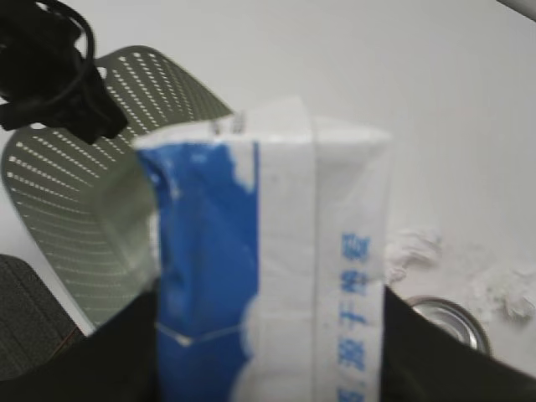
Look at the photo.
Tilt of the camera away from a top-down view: 21°
